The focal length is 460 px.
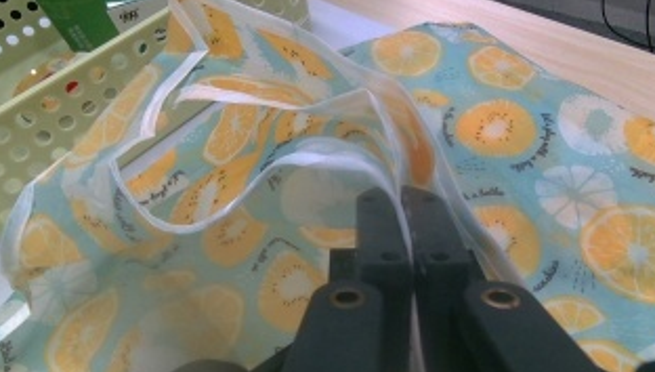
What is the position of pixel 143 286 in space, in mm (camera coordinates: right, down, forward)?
(-84, 46, 213)

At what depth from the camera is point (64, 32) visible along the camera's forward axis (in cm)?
38.3

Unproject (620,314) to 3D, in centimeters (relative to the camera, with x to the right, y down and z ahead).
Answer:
(13.6, 5.9, 20.1)

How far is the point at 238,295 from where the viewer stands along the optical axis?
211mm

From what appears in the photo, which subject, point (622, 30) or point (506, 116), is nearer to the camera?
point (506, 116)

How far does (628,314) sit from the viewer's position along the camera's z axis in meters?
0.200

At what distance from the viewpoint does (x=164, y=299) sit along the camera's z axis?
213 mm

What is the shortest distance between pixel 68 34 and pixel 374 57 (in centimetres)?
25.1

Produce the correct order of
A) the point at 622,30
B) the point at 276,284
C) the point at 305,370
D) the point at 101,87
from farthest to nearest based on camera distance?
1. the point at 622,30
2. the point at 101,87
3. the point at 276,284
4. the point at 305,370

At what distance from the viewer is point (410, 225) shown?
0.090 m

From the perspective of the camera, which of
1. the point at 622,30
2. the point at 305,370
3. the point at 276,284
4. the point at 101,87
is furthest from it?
the point at 622,30

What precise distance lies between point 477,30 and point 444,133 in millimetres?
119

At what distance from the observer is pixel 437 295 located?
0.078 m

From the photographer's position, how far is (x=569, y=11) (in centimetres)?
135.0

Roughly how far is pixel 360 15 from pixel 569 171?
22.5 centimetres

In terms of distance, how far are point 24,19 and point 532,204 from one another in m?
0.430

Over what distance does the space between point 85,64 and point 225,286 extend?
0.154 m

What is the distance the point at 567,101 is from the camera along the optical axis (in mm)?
275

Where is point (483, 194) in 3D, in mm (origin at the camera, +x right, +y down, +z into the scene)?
(88, 5, 252)

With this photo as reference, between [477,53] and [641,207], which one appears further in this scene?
[477,53]

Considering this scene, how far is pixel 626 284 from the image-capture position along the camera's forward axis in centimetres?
20.8

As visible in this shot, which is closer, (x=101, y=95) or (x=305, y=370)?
(x=305, y=370)

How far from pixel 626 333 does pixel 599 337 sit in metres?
0.012
